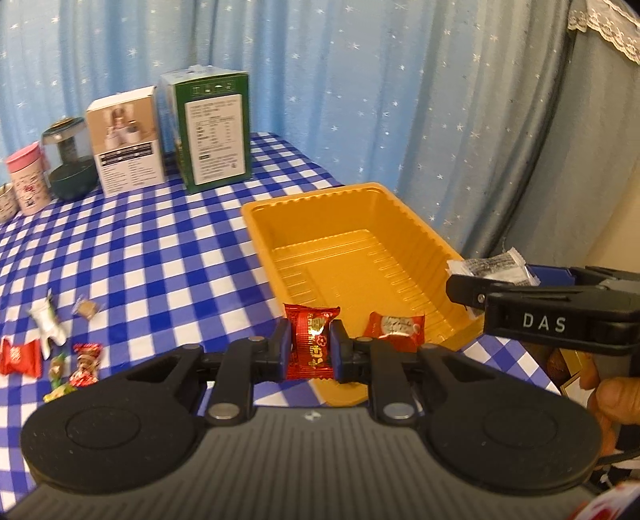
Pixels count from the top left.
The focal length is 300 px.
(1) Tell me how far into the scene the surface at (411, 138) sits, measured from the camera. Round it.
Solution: 93 centimetres
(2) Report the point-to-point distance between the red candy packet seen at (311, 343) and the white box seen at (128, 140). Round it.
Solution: 52 centimetres
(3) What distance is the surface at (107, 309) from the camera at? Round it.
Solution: 30 centimetres
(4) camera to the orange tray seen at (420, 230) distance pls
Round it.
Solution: 36 centimetres
